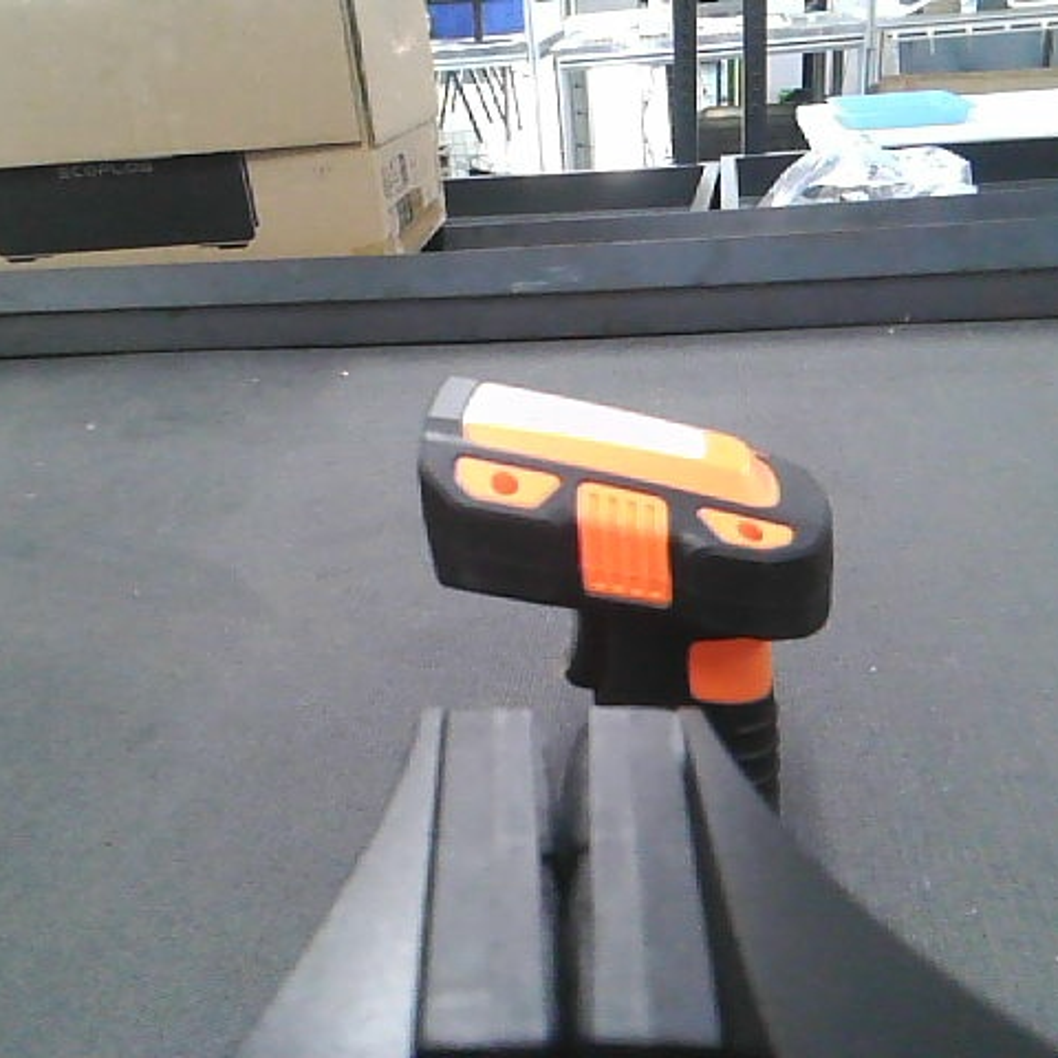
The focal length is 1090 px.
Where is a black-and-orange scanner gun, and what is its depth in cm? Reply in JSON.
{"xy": [684, 541], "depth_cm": 24.5}
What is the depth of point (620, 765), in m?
0.105
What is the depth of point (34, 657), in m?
0.527
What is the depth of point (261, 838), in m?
0.402
